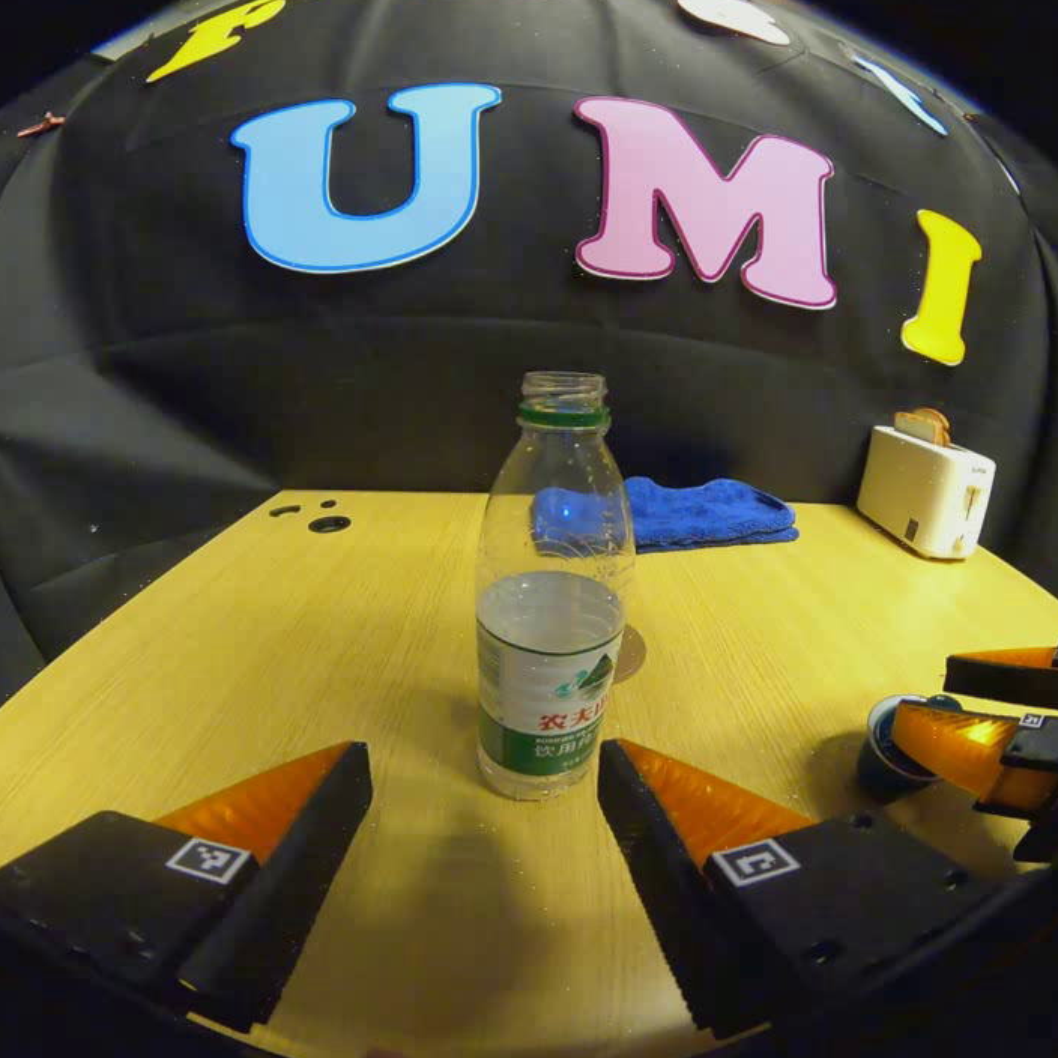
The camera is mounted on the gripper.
Prompt: What does the bottle measure across?
Response: 5.5 cm

Prompt: Need the farther of the bottle and the blue cloth from the camera.
Response: the blue cloth

